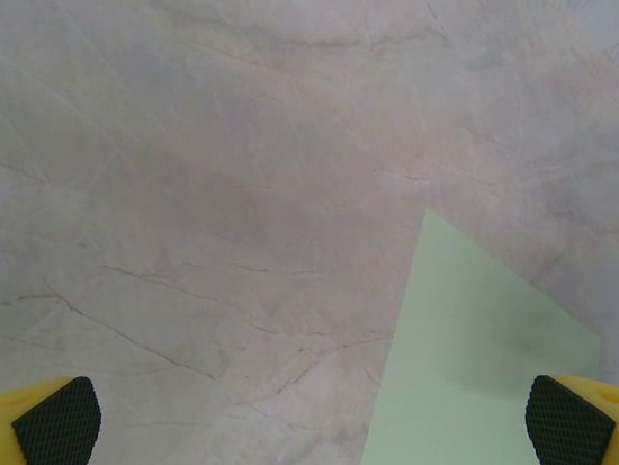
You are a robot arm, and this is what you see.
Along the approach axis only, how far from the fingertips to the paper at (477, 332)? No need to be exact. About 13 centimetres.
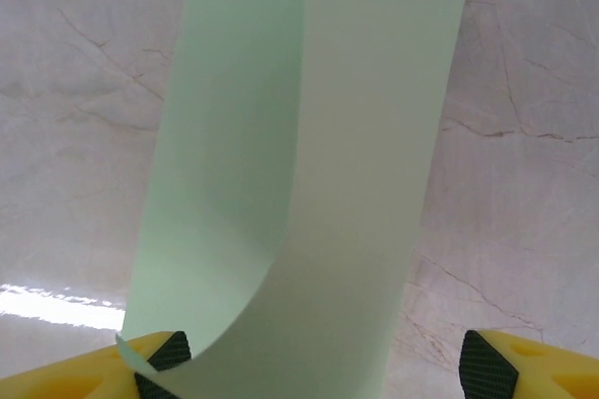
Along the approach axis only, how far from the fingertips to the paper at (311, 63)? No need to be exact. About 7 centimetres.
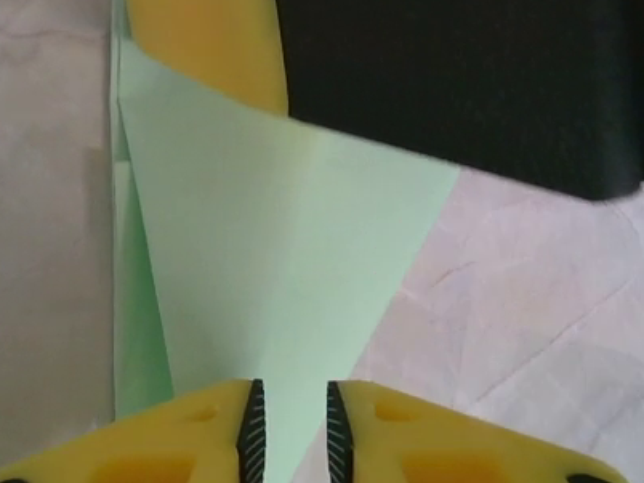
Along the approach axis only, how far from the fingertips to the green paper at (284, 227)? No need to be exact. About 4 centimetres.
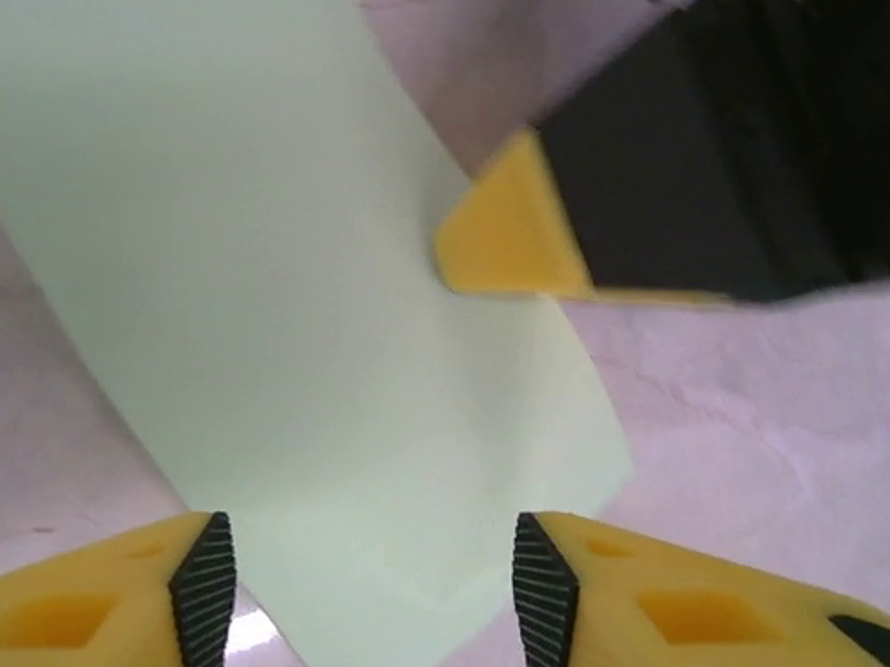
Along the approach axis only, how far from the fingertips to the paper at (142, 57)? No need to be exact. About 9 centimetres.
